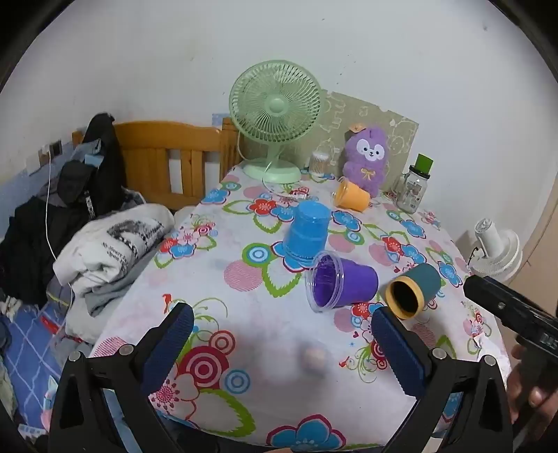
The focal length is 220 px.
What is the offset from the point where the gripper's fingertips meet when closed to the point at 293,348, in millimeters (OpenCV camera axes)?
(15, 89, 97)

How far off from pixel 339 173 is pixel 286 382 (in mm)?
666

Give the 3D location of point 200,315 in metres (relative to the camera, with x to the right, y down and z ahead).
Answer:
(-0.100, 0.089, 0.242)

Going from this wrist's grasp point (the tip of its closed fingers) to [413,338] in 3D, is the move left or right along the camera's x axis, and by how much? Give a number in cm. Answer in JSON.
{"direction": "right", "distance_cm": 6.0}

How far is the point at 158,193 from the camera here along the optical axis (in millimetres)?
797

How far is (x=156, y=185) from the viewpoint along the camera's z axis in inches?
30.33

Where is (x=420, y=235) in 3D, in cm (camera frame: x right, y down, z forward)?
(37.7, -2.1, 49.0)

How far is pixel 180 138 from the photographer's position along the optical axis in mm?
638

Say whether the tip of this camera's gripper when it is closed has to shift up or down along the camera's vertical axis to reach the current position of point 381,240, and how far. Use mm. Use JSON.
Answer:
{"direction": "up", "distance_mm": 41}

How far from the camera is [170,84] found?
20.98 inches

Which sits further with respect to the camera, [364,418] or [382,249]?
[382,249]

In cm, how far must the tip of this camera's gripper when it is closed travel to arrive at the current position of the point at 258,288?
16.6

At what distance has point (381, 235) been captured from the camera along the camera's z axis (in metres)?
0.453

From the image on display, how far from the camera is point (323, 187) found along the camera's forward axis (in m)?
0.604

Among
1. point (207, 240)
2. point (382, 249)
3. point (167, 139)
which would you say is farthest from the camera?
point (167, 139)

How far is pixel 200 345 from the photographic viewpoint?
211mm

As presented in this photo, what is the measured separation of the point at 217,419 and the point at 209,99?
798 mm

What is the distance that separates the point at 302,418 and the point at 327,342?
0.102m

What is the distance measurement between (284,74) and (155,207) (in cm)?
54.6

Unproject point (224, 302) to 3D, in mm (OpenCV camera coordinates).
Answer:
(-72, 77, 264)

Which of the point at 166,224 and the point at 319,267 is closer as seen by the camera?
the point at 319,267

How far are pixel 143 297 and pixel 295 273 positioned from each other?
0.227 m

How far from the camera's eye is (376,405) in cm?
17.4

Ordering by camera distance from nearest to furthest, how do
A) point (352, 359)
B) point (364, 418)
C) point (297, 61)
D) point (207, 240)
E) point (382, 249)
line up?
1. point (364, 418)
2. point (352, 359)
3. point (207, 240)
4. point (382, 249)
5. point (297, 61)

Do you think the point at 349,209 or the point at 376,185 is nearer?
the point at 349,209

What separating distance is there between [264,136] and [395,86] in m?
0.470

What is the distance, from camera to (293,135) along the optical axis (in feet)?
1.568
